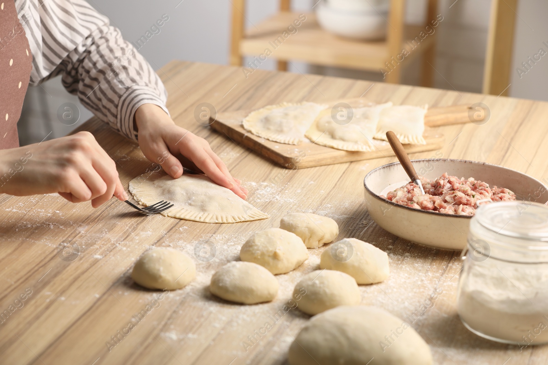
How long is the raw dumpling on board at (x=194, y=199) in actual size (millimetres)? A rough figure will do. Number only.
178
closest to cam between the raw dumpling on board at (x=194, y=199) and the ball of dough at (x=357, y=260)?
ball of dough
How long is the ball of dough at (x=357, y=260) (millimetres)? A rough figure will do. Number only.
74
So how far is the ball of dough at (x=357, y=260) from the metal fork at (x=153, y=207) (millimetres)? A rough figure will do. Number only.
274
